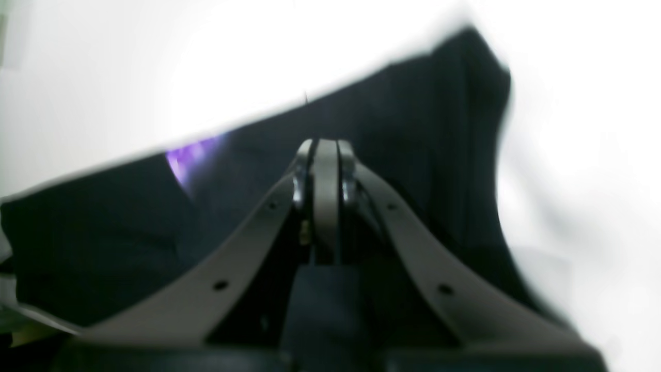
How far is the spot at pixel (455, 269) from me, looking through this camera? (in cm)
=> 6.2 centimetres
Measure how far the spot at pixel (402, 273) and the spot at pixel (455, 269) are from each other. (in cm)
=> 1.2 centimetres
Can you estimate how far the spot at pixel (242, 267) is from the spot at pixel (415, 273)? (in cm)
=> 3.8 centimetres
